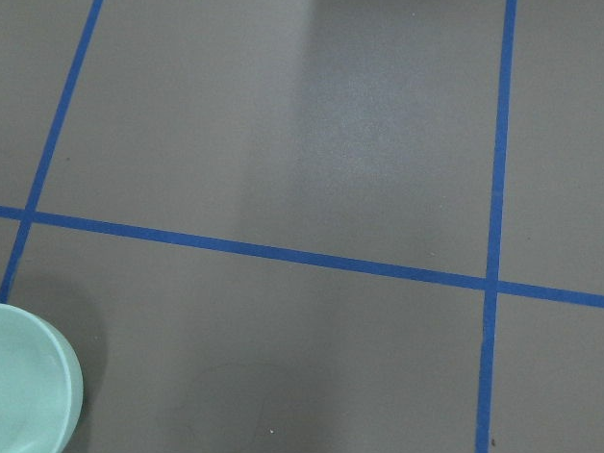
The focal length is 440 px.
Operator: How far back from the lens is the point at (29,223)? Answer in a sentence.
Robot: The point at (29,223) is at a depth of 38.9 cm.
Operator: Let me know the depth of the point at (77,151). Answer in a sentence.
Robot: The camera is separated from the point at (77,151) by 40.2 cm.
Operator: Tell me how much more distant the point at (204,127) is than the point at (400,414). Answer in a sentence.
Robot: Seen from the camera, the point at (204,127) lies further off than the point at (400,414) by about 5.7 cm.
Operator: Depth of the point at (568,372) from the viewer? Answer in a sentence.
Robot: Relative to the camera, the point at (568,372) sits at a depth of 34.9 cm.
